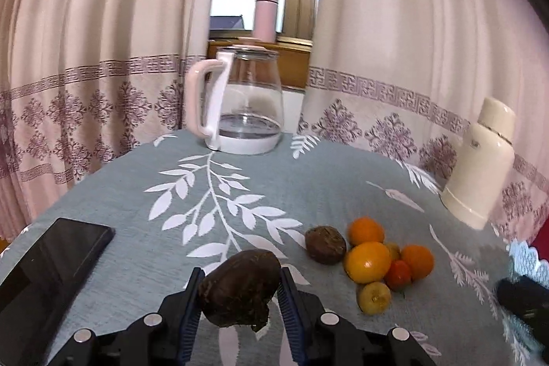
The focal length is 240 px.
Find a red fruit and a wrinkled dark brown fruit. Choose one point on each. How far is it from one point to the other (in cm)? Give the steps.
Red fruit: at (398, 275), depth ≈ 17.8 cm
Wrinkled dark brown fruit: at (236, 294), depth ≈ 9.9 cm
Gap in the image plane ≈ 14.7 cm
Depth gap = 17.8 - 9.9 = 7.9 cm
Total distance = sqrt(gap in the image plane^2 + depth gap^2) = sqrt(14.7^2 + 7.9^2) = 16.7 cm
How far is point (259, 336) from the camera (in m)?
0.149
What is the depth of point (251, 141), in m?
0.398
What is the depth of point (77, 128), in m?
0.598
